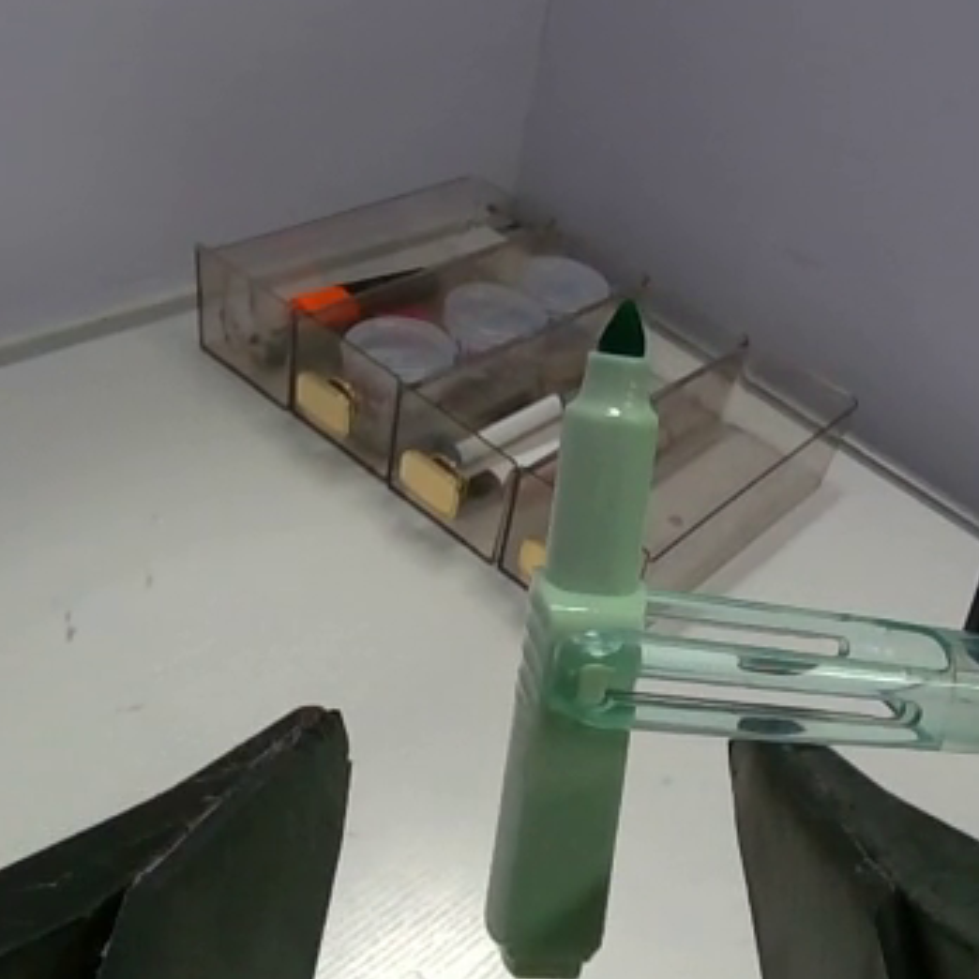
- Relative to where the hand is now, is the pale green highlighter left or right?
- Right.
